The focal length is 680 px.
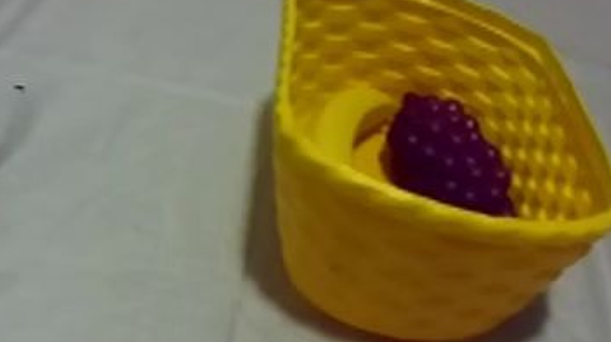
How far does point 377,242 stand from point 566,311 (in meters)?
0.17

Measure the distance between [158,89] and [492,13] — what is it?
0.23m

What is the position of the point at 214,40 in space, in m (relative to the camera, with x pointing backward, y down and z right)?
(-0.519, -0.102, -0.071)

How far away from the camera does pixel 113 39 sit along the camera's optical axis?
0.49 m

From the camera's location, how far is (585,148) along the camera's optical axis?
0.35 metres

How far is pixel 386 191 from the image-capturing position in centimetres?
25.3

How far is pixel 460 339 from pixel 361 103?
0.559 feet

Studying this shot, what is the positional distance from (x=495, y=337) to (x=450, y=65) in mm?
193

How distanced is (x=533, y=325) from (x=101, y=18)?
1.280 feet

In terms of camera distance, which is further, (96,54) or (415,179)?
(96,54)

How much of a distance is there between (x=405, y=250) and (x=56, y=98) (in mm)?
271

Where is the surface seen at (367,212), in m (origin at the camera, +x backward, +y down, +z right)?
(-0.262, 0.016, 0.024)

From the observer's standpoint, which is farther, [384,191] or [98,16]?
[98,16]

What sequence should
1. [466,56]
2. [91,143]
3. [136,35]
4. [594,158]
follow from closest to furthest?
[594,158] → [91,143] → [466,56] → [136,35]

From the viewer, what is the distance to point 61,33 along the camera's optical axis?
48.6cm

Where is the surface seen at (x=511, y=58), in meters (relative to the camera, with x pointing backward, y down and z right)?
(-0.431, -0.076, 0.136)

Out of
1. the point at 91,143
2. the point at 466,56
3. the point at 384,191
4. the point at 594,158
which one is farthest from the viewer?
the point at 466,56

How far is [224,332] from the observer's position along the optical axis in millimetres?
319

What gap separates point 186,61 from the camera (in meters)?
0.49

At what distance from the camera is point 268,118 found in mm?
455

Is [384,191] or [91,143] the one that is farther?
[91,143]

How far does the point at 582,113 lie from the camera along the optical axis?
0.36m

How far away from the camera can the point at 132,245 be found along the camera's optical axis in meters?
0.35
